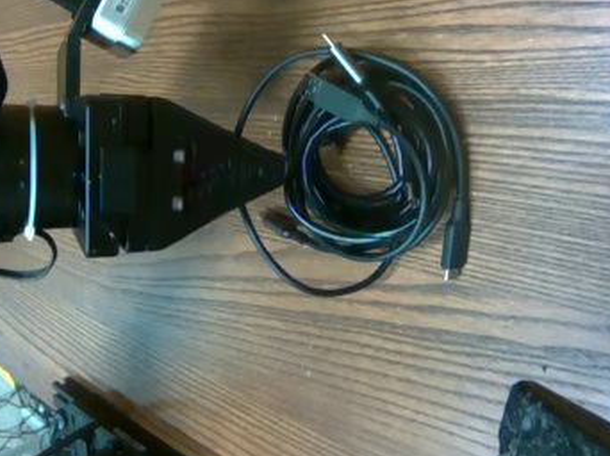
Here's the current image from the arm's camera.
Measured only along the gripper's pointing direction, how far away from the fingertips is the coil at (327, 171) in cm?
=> ~23.7 cm
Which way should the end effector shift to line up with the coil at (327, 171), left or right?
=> right
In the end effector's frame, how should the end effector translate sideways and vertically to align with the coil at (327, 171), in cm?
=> right: 5.8 cm, down: 5.4 cm
